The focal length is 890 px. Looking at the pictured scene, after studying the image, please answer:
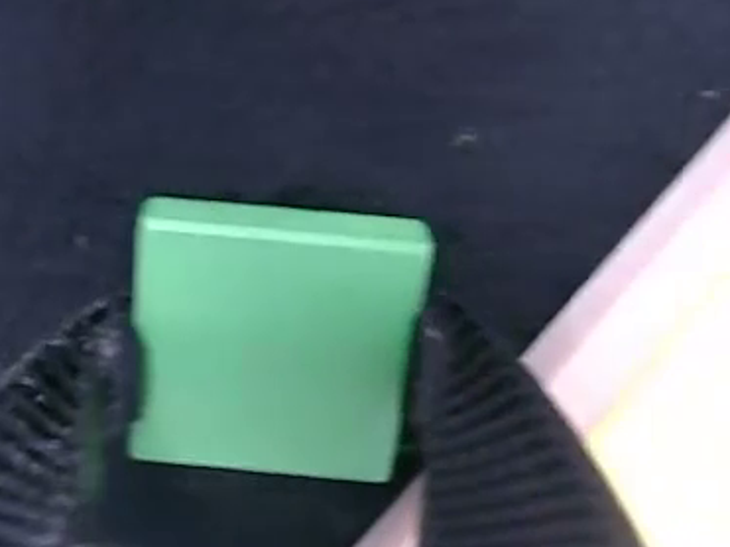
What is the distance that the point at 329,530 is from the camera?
0.14m

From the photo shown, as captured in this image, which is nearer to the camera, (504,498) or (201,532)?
(504,498)

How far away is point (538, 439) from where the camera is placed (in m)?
0.10

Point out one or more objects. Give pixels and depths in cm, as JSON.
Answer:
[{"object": "green square", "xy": [276, 384], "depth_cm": 11.8}]

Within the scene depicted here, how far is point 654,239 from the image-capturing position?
0.12 metres

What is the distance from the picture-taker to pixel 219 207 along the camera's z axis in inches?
4.35

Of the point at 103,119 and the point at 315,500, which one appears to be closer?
the point at 103,119

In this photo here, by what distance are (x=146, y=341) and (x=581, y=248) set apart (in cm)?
5.8

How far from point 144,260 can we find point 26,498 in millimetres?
31

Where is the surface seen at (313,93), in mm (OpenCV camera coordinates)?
(-6, -23, 111)

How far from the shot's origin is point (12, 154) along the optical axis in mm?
113

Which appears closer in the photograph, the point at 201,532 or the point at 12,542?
the point at 12,542

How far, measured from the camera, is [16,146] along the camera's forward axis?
0.11 m

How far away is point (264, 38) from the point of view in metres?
0.11

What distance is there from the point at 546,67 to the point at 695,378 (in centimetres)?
4.6

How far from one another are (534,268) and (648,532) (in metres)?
0.04

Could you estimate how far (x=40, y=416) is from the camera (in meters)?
0.10

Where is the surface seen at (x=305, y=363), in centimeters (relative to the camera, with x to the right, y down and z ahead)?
(-0.8, 1.2, 11.7)
